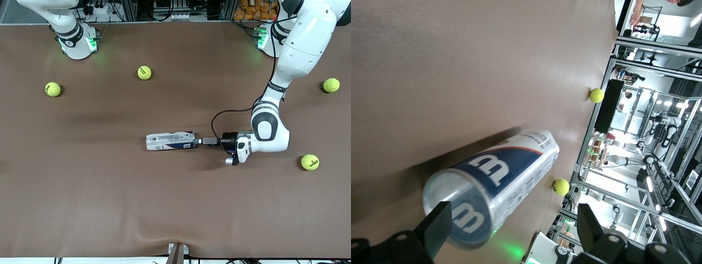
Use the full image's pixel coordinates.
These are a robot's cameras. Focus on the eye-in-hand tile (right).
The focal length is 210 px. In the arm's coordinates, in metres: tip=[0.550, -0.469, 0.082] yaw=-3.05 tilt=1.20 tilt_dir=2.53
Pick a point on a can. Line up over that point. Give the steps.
Can: at (502, 178)
Spot straight below the gripper: (486, 200)
Gap right in the image ≈ 0.026 m
Gap up in the image ≈ -0.001 m
Image right, in the arm's axes = (cos(yaw), sin(yaw)) = (cos(-3.05), sin(-3.05)) = (-0.996, -0.091)
Image up, in the arm's axes = (-sin(yaw), cos(yaw)) = (0.091, -0.996)
Move = gap right × image right + gap up × image up = 0.026 × (-0.996, -0.091) + (-0.001) × (0.091, -0.996) = (-0.026, -0.001) m
Goal = tip + move = (0.550, -0.469) + (-0.026, -0.001) = (0.524, -0.470) m
Distance to move = √((-0.026)² + (-0.001)²) = 0.026 m
Lined up before moving (within 0.02 m)? 0.026 ≥ 0.02, so no
